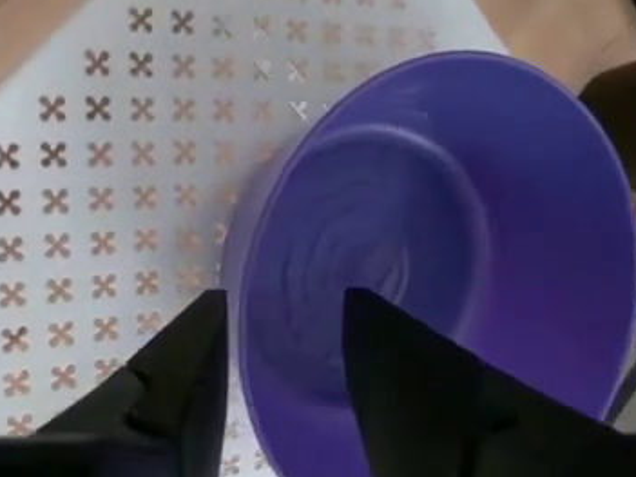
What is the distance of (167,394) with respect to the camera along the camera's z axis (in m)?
0.065

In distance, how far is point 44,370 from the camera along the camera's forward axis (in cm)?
14.1

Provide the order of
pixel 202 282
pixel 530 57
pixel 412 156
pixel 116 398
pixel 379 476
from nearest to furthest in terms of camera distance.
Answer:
pixel 116 398
pixel 379 476
pixel 202 282
pixel 412 156
pixel 530 57

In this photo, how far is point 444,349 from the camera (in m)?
0.082

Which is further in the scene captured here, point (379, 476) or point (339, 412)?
point (339, 412)

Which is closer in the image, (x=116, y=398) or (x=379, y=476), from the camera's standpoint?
(x=116, y=398)

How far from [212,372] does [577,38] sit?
42.5 centimetres

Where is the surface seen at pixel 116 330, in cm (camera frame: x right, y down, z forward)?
(-5.3, 2.4, 15.0)

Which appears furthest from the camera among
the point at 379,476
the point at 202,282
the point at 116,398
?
the point at 202,282

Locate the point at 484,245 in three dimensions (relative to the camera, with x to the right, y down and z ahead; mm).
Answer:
(53, 2, 199)

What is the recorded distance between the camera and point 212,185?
0.524 ft

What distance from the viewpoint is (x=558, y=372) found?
0.187 meters

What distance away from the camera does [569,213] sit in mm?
180

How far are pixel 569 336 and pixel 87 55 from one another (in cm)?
15.8

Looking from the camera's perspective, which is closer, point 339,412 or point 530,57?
point 339,412

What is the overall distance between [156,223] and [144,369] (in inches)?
3.44

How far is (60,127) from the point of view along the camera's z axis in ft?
0.448

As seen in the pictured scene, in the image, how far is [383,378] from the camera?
0.277 feet

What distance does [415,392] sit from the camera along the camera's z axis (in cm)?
7.4

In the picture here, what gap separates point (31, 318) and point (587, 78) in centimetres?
41.4

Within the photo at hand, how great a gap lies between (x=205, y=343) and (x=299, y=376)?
0.097 metres

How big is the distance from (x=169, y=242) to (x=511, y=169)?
0.334 feet

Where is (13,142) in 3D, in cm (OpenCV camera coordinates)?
(-7.3, -2.3, 13.1)
